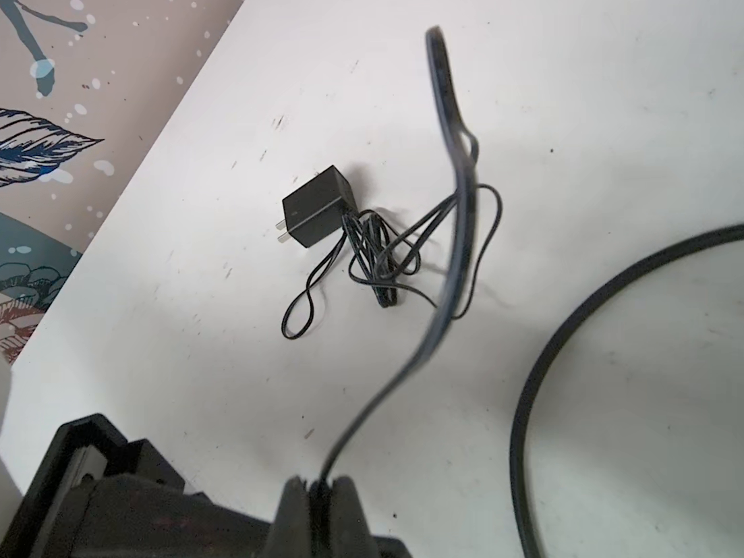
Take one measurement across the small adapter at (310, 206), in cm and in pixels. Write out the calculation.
Real span ~ 4.0 cm
Endpoints: (298, 189), (329, 234)
Apparent span = sqrt((329 - 298)**2 + (234 - 189)**2) = 55 px
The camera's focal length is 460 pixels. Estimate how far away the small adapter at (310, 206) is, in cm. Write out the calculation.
Depth = focal length * real span / apparent span = 460 * 4.0 / 55 = 33.5 cm
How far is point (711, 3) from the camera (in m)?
0.25
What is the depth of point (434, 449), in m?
0.23
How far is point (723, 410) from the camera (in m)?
0.18
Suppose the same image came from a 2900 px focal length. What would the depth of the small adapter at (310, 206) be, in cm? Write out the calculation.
Depth = focal length * real span / apparent span = 2900 * 4.0 / 55 = 210.9 cm
